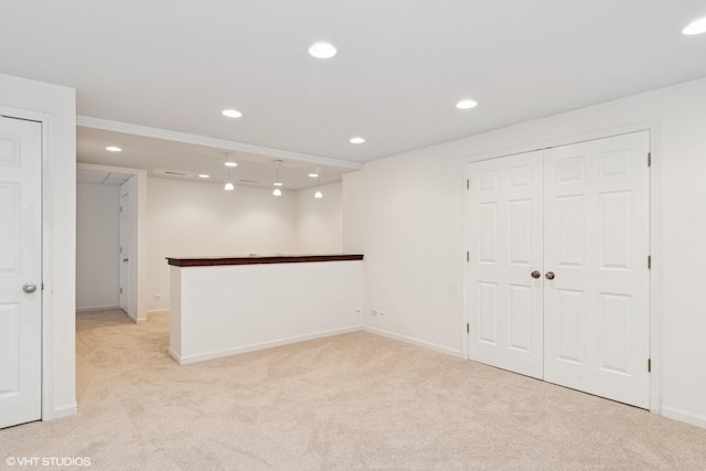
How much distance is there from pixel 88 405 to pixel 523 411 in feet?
11.0

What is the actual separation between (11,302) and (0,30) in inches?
69.8

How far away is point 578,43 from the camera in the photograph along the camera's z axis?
7.54ft

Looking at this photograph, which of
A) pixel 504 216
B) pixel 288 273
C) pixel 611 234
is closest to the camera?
pixel 611 234

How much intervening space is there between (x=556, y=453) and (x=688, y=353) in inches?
53.2

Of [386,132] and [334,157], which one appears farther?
[334,157]

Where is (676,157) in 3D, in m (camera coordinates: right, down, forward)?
(2.40, -0.58, 2.94)

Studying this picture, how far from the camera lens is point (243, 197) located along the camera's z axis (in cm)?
819

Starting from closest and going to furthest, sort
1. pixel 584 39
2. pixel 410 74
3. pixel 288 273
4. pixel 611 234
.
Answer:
pixel 584 39 → pixel 410 74 → pixel 611 234 → pixel 288 273

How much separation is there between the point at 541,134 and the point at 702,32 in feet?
5.06

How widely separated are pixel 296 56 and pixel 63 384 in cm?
290

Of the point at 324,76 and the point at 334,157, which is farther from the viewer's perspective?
the point at 334,157

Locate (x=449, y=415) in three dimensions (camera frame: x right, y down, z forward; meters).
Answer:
(0.72, 1.34, 2.95)

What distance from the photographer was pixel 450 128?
403cm

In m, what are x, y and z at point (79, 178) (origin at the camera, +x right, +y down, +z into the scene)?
(-4.46, -0.94, 6.47)

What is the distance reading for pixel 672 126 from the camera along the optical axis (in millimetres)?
2951

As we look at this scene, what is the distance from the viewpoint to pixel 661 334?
118 inches

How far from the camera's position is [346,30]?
2158mm

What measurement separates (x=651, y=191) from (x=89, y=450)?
14.1 feet

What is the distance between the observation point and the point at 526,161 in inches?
150

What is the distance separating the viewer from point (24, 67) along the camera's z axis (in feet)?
8.63

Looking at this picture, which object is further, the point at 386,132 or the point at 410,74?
the point at 386,132

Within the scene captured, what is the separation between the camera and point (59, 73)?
2.72 metres
